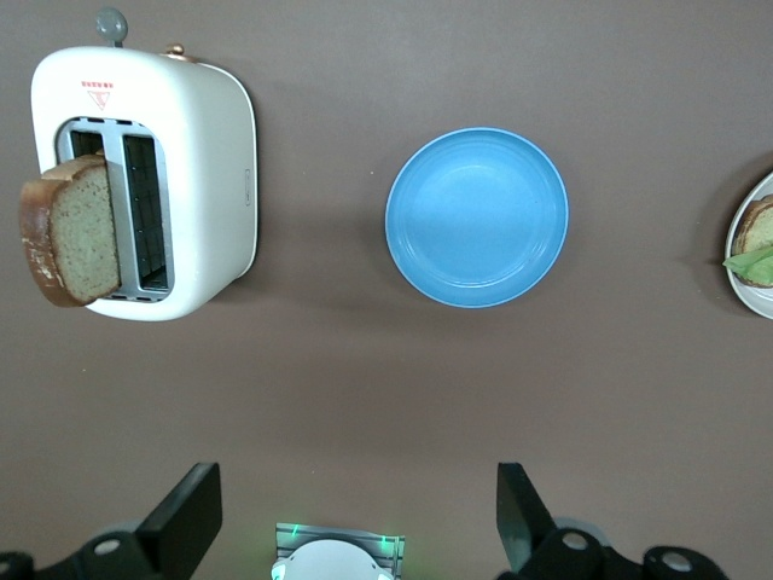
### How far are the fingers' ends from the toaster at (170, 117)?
0.319 meters

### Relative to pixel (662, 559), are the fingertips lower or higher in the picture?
higher

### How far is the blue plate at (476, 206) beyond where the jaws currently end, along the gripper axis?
0.372 meters

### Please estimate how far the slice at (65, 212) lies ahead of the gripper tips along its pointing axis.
0.178 meters

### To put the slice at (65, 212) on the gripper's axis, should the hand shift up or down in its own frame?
up

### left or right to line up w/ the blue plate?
right

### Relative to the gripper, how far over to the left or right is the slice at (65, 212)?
left: 0.223 meters

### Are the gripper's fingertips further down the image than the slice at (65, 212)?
yes

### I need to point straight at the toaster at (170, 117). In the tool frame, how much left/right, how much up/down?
left: 0.159 meters, up: 0.181 meters

